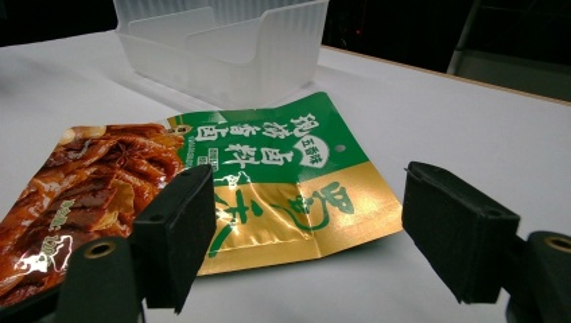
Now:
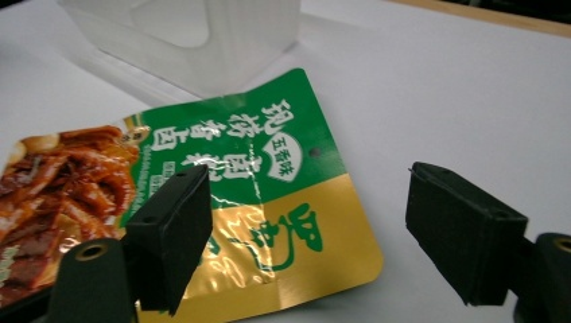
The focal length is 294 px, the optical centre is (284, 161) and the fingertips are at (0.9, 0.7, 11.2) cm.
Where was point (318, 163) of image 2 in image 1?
[344, 155]
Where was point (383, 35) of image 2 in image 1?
[383, 83]
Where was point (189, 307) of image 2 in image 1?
[236, 255]
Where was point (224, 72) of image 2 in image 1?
[257, 91]
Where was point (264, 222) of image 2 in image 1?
[300, 196]
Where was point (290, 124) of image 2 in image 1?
[316, 129]
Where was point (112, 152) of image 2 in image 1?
[159, 139]
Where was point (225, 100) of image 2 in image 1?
[257, 112]
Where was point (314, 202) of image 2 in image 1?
[343, 181]
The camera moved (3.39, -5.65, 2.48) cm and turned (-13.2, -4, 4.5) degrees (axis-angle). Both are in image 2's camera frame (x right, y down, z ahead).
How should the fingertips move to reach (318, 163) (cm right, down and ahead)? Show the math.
Same point in image 1: (344, 155)
Lens distortion: small
Without the rotation = (344, 155) rotated by (13.2, 4, -4.5) degrees = (365, 79)
Disparity in y = 79 − 163 = -84 px
Pixels from centre = 79 − 161 = -82 px
Depth = (focal length × move down − pixels from centre × move ahead) / disparity = (294 × (-5.65) − (-82) × 2.48) / (-84) = (-1661.1 − (-203.36)) / (-84) = -1457.74 / (-84) = 17.4 cm
Right of the camera = (x − centre x) × depth / focal length = (318 − 284) × 17.4 / 294 = 2.0 cm
Down from the camera = (y − centre y) × depth / focal length = (163 − 161) × 17.4 / 294 = 0.1 cm
Offset = (right, down, depth) − fingertips = (2.0, 0.1, 17.4) − (0.9, 0.7, 11.2) = (1.1, -0.6, 6.2) cm
Between the fingers? no
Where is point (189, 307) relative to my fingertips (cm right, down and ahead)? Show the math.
Same point in image 1: (236, 255)
Lens distortion: small
Without the rotation = (236, 255) rotated by (13.2, 4, -4.5) degrees = (263, 186)
Disparity in y = 186 − 307 = -121 px
Pixels from centre = 186 − 161 = 25 px
Depth = (focal length × move down − pixels from centre × move ahead) / disparity = (294 × (-5.65) − 25 × 2.48) / (-121) = (-1661.1 − 62) / (-121) = -1723.1 / (-121) = 14.2 cm
Right of the camera = (x − centre x) × depth / focal length = (189 − 284) × 14.2 / 294 = -4.6 cm
Down from the camera = (y − centre y) × depth / focal length = (307 − 161) × 14.2 / 294 = 7.1 cm
Offset = (right, down, depth) − fingertips = (-4.6, 7.1, 14.2) − (0.9, 0.7, 11.2) = (-5.5, 6.4, 3.0) cm
Between the fingers? no
